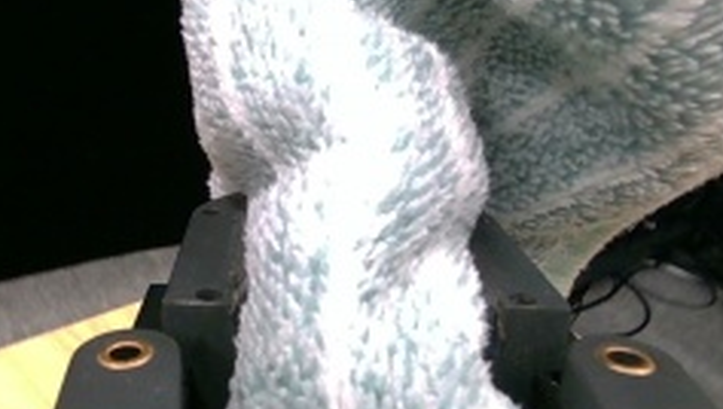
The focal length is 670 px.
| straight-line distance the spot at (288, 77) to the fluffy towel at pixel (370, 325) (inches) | 1.1 |
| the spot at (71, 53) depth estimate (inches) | 37.3 |
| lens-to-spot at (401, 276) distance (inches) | 2.9 |
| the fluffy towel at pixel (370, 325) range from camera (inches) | 2.7 |
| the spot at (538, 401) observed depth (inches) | 3.1 |
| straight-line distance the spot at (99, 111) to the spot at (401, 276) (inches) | 40.9 |
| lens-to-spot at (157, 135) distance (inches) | 43.0 |
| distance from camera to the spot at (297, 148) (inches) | 3.0 |
